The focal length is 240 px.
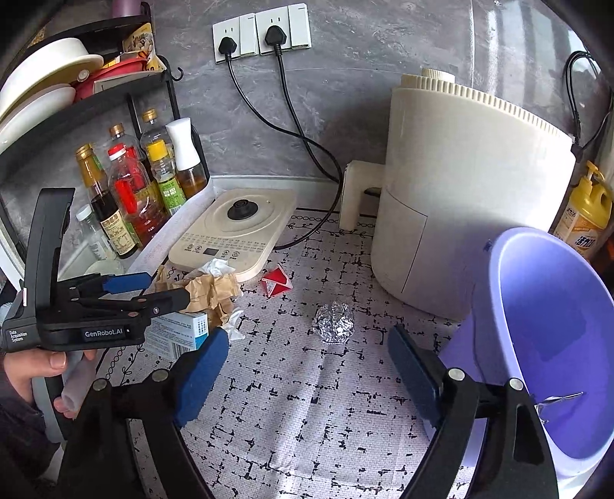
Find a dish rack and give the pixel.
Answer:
(96, 101)

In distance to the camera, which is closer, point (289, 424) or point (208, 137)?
point (289, 424)

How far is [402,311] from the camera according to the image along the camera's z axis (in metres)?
0.276

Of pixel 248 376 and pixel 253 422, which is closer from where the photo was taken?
pixel 253 422

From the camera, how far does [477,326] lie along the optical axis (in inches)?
3.68

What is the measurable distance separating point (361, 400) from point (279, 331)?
0.404 feet

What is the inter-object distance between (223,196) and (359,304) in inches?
13.73

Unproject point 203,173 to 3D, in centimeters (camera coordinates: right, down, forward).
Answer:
(-21.6, -18.6, 43.2)

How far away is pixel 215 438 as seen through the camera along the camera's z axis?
17.7 centimetres

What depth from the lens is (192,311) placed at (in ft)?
0.708

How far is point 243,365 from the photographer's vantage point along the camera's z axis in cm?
24.0

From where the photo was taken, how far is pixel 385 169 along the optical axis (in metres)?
0.226

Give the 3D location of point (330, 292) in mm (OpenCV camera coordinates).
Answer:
(30, 38, 305)

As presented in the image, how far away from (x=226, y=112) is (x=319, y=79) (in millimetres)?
190

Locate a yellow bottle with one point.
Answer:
(587, 218)

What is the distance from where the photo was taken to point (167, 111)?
0.364 meters

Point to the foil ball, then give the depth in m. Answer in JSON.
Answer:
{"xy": [332, 322], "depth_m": 0.234}

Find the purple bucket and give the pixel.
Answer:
(557, 345)

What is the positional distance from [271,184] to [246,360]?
33.8 cm

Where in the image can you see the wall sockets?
(264,30)

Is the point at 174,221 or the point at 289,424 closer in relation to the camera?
the point at 289,424

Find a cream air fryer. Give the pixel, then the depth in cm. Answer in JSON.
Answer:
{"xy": [467, 199], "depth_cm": 15.4}

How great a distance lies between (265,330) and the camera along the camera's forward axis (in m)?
0.272
